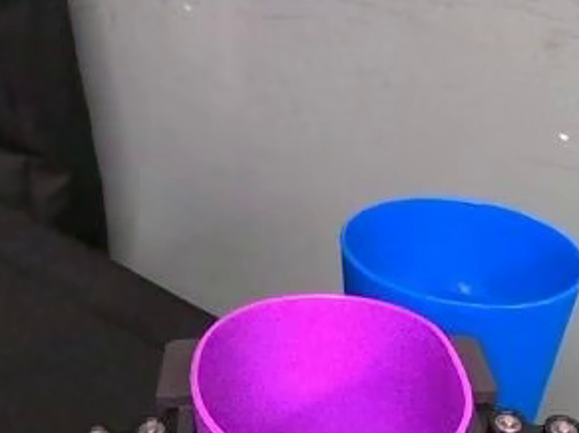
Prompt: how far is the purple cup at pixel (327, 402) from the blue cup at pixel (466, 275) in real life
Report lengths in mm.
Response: 77 millimetres.

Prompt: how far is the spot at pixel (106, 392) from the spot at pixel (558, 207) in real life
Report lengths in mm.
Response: 364 millimetres.

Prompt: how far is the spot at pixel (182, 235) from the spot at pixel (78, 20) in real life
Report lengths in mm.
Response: 293 millimetres.

